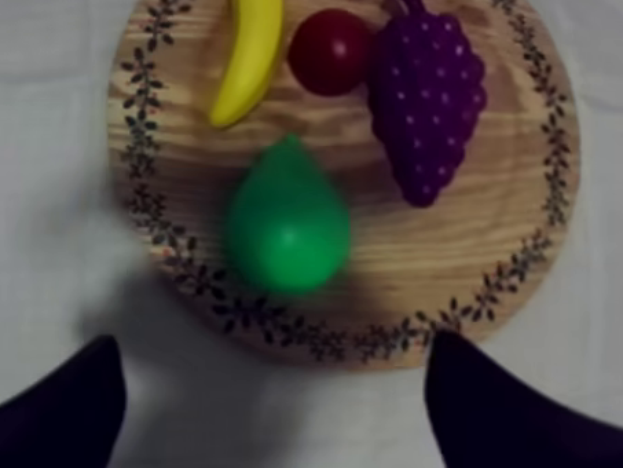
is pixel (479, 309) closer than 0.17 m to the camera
no

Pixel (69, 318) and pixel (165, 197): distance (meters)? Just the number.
0.087

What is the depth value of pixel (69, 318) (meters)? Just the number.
0.273

